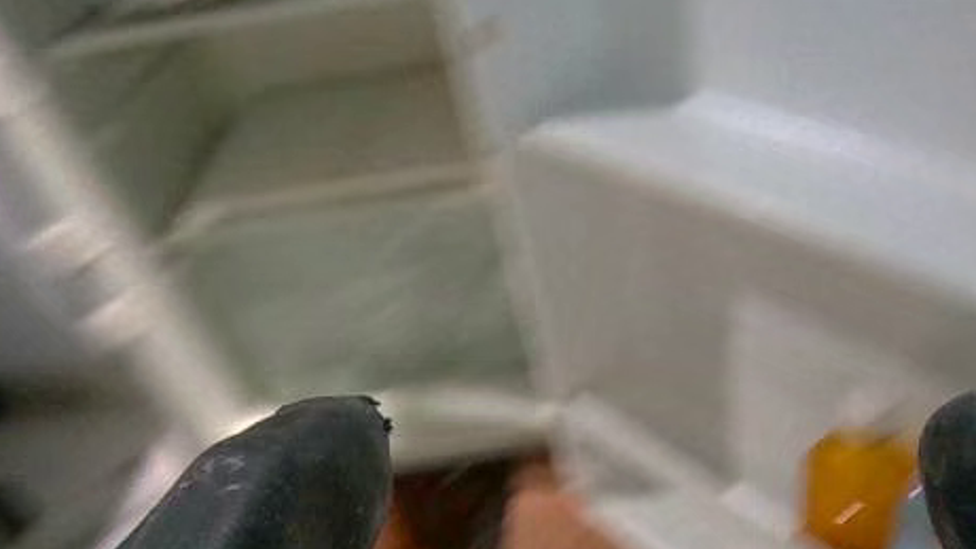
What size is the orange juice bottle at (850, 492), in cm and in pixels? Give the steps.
Physical size ≈ 8.0 cm
Edges: (833, 548), (874, 421)
Size in pixels = sqrt((874 - 833)^2 + (548 - 421)^2) = 133 px
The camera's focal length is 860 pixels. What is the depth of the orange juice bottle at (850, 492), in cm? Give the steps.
Distance = focal length * physical size / size in pixels = 860 * 8.0 / 133 = 51.7 cm
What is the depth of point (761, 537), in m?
0.567
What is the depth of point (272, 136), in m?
0.881
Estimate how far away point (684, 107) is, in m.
0.479
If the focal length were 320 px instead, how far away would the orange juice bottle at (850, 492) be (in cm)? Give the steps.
Distance = focal length * physical size / size in pixels = 320 * 8.0 / 133 = 19.2 cm
